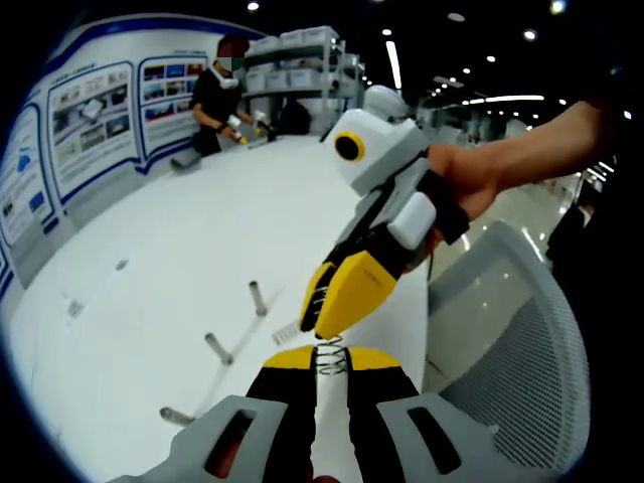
Q: From the camera's viewpoint, is the point at [475, 104] closer in than the point at [416, 323]?
A: Nope.
Q: Of the point at [263, 163] and the point at [184, 343], which has the smaller depth? Reply in plain English.
A: Comparing how far the point at [263, 163] and the point at [184, 343] are from the camera, the nearer is the point at [184, 343].
Q: Can you tell me whether the point at [502, 238] or the point at [191, 292] is closer to the camera? Reply in plain English.
A: Of the two, the point at [502, 238] and the point at [191, 292], the one nearest the camera is the point at [502, 238].
Q: I'd like to know the distance between the point at [263, 163] and the point at [416, 323]. Reply in plain English.
A: The point at [263, 163] and the point at [416, 323] sit about 874 mm from each other.
Q: depth from camera for the point at [488, 327]
Reply in plain English.
A: Relative to the camera, the point at [488, 327] sits at a depth of 203 mm.
Q: The point at [191, 292] is how far from the point at [502, 238]? Reply in plain English.
A: The distance separating the point at [502, 238] and the point at [191, 292] is roughly 462 mm.
